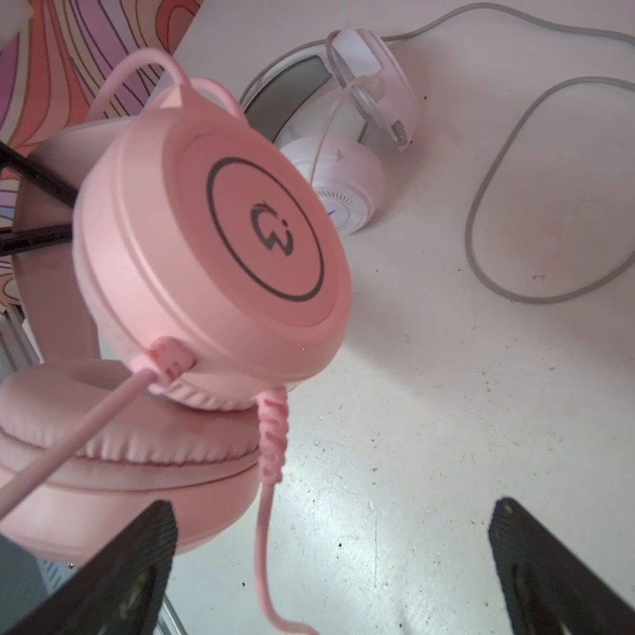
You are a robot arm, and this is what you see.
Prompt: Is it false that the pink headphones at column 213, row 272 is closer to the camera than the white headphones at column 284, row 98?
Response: no

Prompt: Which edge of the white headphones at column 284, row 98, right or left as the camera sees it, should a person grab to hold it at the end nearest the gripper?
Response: right

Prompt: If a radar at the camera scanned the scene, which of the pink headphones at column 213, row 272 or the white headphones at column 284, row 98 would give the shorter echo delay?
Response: the pink headphones

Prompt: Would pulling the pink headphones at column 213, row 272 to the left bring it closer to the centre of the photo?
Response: no

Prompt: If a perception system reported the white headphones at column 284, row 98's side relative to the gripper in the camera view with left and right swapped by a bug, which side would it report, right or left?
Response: right

